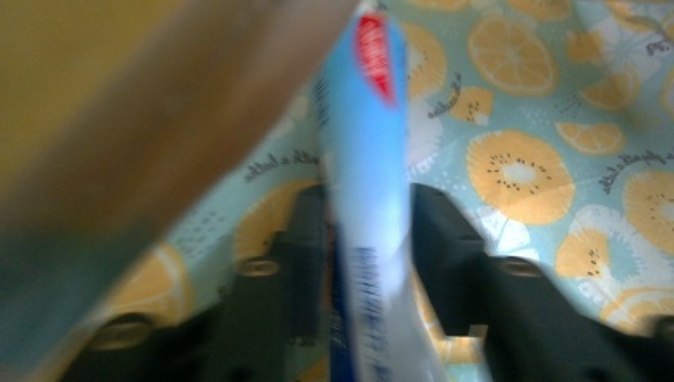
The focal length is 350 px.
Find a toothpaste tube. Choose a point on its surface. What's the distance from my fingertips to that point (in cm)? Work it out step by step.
Where the fingertips would meet: at (366, 214), depth ≈ 11.4 cm
Toothpaste tube: at (358, 85), depth ≈ 8.8 cm
Forward = object depth - fingertip depth = 8.8 - 11.4 = -2.6 cm
Right of the fingertips ≈ -0.4 cm
Down from the fingertips ≈ -3.5 cm
Total distance = √(forward² + right² + down²) = √((-2.6)² + (-0.4)² + (-3.5)²) = 4.4 cm
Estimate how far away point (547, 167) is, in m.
0.152
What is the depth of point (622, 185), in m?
0.155
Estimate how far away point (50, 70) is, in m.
0.109
